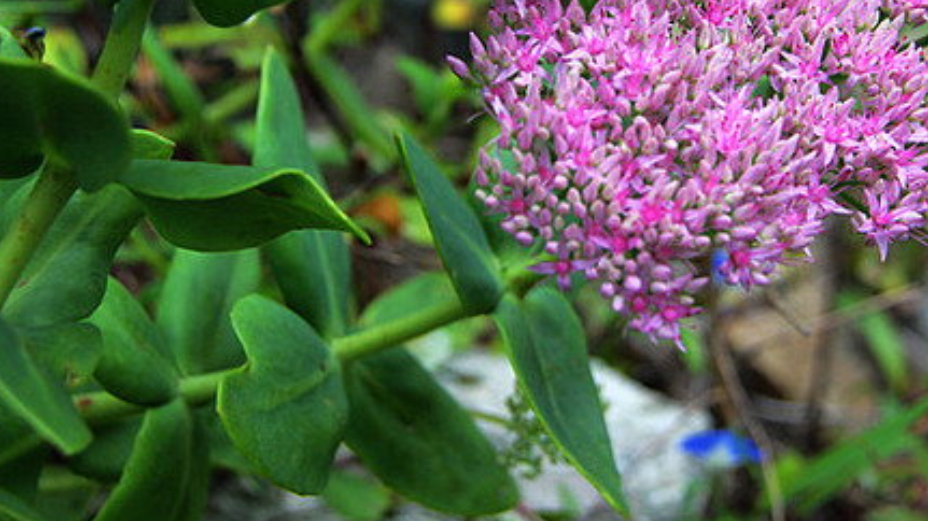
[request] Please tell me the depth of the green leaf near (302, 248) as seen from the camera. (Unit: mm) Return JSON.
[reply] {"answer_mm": 355}
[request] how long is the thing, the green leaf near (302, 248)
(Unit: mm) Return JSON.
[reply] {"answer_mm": 49}
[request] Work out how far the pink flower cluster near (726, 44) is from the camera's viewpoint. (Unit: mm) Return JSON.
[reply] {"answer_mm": 311}
